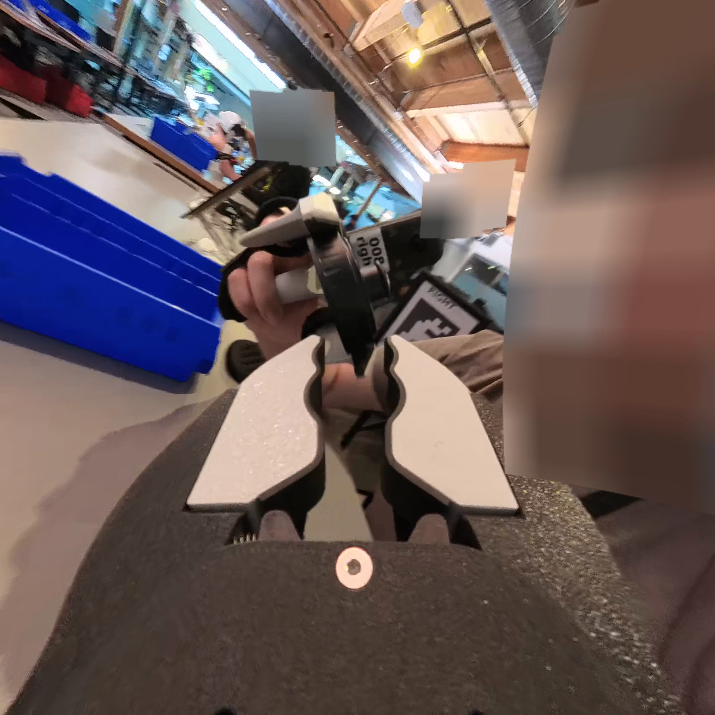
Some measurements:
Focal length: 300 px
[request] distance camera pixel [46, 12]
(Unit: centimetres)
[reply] Looks like 312.4 cm.
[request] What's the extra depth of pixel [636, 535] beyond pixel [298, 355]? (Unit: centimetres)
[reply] 13.1 cm behind.
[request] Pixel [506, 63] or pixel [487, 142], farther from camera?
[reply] Pixel [487, 142] is the farther one.
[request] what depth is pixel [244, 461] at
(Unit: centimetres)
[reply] I'd estimate 7.1 cm.
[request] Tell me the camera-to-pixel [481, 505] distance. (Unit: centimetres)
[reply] 6.3 cm or so.
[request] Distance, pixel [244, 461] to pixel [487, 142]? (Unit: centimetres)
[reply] Approximately 616.6 cm.
